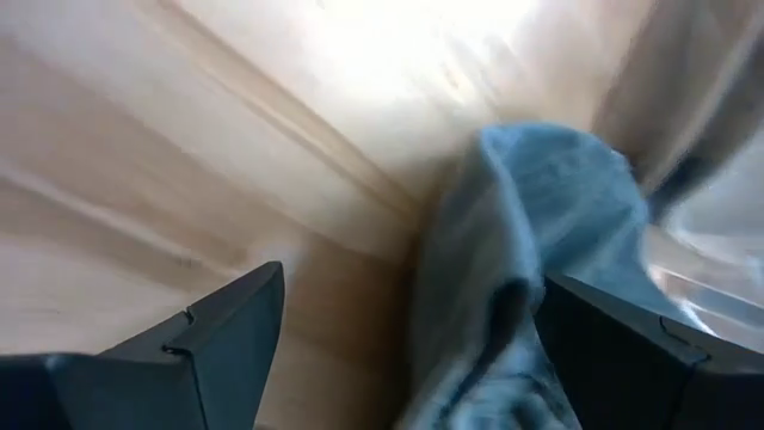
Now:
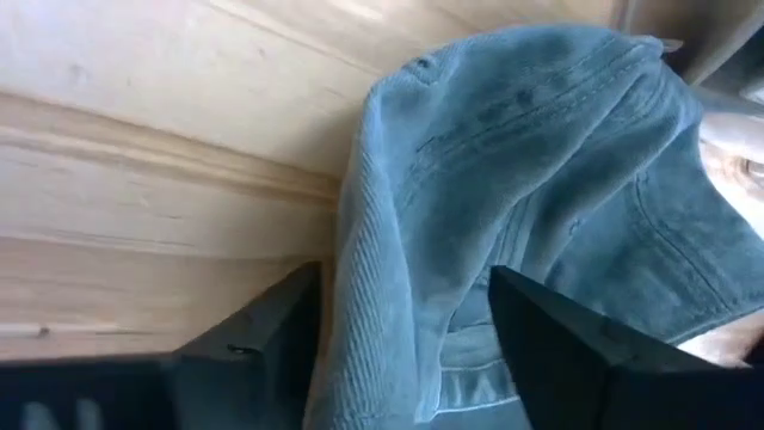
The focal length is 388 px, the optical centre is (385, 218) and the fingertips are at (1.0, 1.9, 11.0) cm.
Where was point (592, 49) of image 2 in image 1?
[591, 148]
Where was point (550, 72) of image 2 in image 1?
[568, 155]
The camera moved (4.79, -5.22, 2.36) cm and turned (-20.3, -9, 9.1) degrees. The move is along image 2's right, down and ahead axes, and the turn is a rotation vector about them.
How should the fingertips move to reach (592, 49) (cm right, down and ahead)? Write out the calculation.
In image 1: (591, 148)
Lens distortion: small
Without the rotation = (591, 148) rotated by (20.3, 9, -9.1) degrees = (692, -79)
Shift in y = -79 - 49 = -128 px
Pixels from centre = -79 - 218 = -297 px
Depth = (focal length * move down - pixels from centre * move ahead) / shift = (388 * (-5.22) - (-297) * 2.36) / (-128) = (-2025.36 - (-700.92)) / (-128) = -1324.44 / (-128) = 10.3 cm
Right of the camera = (x - centre x) * depth / focal length = (592 - 385) * 10.3 / 388 = 5.5 cm
Down from the camera = (y - centre y) * depth / focal length = (49 - 218) * 10.3 / 388 = -4.5 cm
From the fingertips = (right, down, depth) - fingertips = (5.5, -4.5, 10.3) - (1.0, 1.9, 11.0) = (4.5, -6.4, -0.7) cm
If I closed now, would that point be between the fingertips? no
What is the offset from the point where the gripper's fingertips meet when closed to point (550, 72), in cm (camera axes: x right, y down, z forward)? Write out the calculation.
In image 1: (568, 155)
Lens distortion: small
Without the rotation = (568, 155) rotated by (20.3, 9, -9.1) degrees = (659, -61)
Shift in y = -61 - 72 = -133 px
Pixels from centre = -61 - 218 = -279 px
Depth = (focal length * move down - pixels from centre * move ahead) / shift = (388 * (-5.22) - (-279) * 2.36) / (-133) = (-2025.36 - (-658.44)) / (-133) = -1366.92 / (-133) = 10.3 cm
Right of the camera = (x - centre x) * depth / focal length = (550 - 385) * 10.3 / 388 = 4.4 cm
Down from the camera = (y - centre y) * depth / focal length = (72 - 218) * 10.3 / 388 = -3.9 cm
From the fingertips = (right, down, depth) - fingertips = (4.4, -3.9, 10.3) - (1.0, 1.9, 11.0) = (3.4, -5.8, -0.7) cm
If I closed now, would that point be between the fingertips? no
